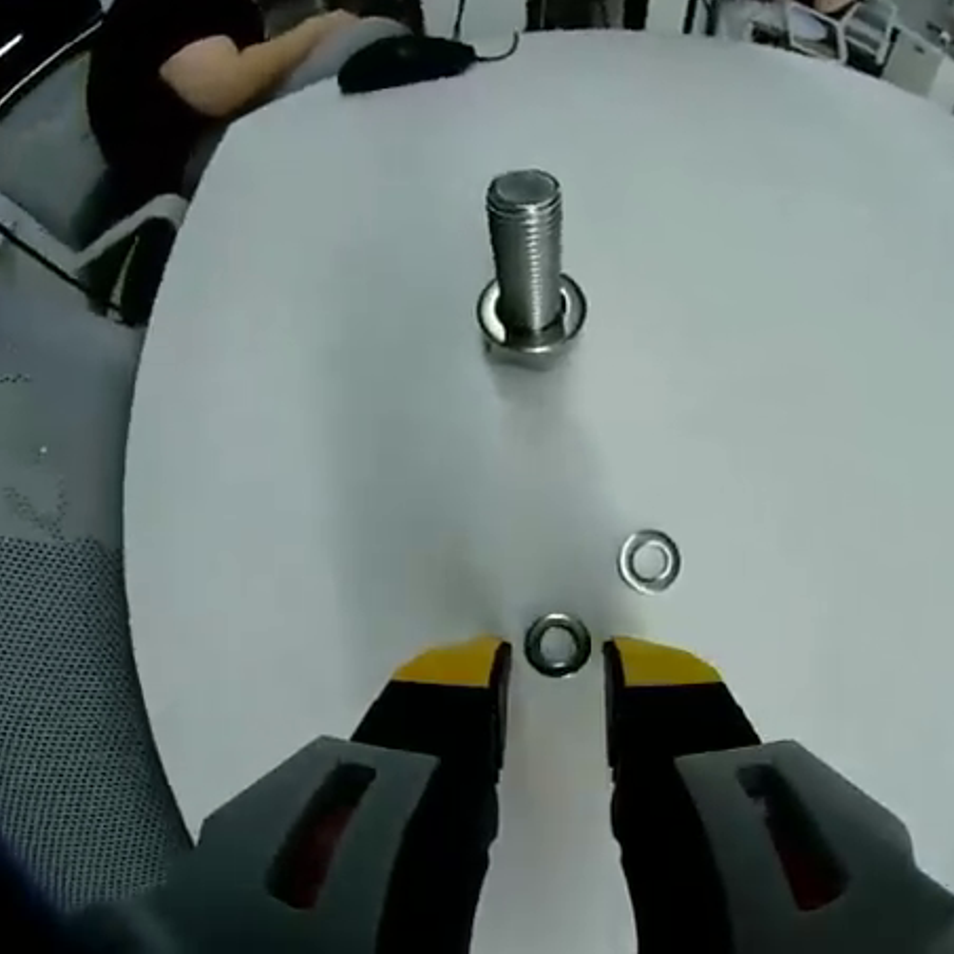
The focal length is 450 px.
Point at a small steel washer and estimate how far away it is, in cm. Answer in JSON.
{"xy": [644, 541], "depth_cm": 13.5}
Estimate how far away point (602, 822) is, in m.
0.102
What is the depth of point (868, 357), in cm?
15.8
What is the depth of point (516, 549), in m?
0.135
